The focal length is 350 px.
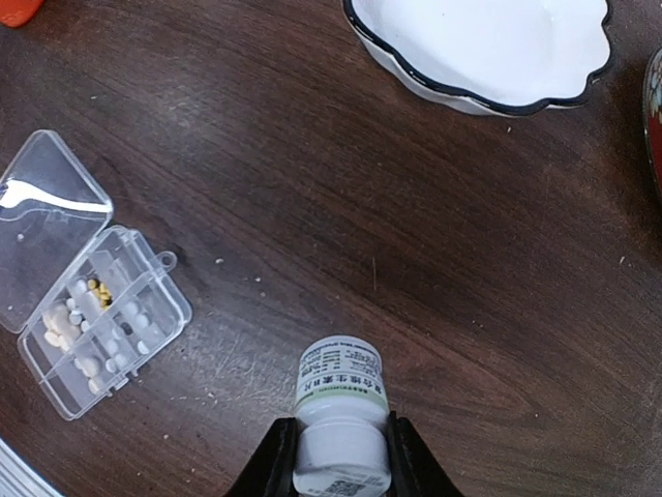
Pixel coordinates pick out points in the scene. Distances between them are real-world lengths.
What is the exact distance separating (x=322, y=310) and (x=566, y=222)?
139 millimetres

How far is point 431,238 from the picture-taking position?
0.165 m

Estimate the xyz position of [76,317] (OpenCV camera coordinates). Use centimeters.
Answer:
(-15.3, 4.2, 16.5)

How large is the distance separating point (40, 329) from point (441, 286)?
244 mm

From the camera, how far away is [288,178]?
16.4 centimetres

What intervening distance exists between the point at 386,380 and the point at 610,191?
0.169m

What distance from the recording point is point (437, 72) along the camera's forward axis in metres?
0.147

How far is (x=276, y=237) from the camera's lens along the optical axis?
16.6cm

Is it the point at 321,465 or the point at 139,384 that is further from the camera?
the point at 139,384

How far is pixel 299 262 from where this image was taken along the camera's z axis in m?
0.167

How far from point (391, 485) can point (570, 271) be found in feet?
0.505

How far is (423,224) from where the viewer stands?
0.164 m

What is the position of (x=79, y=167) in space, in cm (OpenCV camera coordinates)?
(-15.3, -4.7, 16.7)

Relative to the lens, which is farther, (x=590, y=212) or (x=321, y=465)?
(x=590, y=212)

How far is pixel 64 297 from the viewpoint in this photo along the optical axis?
16.6cm

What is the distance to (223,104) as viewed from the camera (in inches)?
6.40
